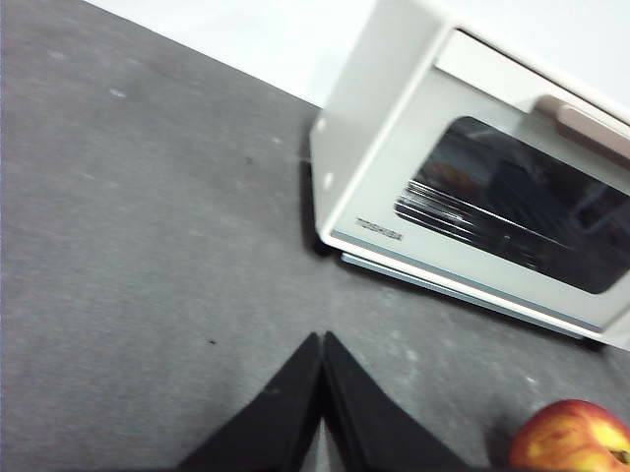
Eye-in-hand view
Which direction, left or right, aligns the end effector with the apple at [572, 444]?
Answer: Measured against the claw, the apple at [572, 444] lies right.
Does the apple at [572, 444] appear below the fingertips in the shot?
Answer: Yes.
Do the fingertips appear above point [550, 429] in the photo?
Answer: Yes.
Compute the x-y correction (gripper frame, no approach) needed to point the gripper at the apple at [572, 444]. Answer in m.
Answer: The alignment correction needed for the apple at [572, 444] in the end effector's frame is 0.136 metres right and 0.122 metres down.
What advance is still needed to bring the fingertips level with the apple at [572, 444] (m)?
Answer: The approach depth from the fingertips to the apple at [572, 444] is about 0.085 metres.
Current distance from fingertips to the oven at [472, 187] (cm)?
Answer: The distance separating the oven at [472, 187] from the fingertips is 24.5 centimetres.
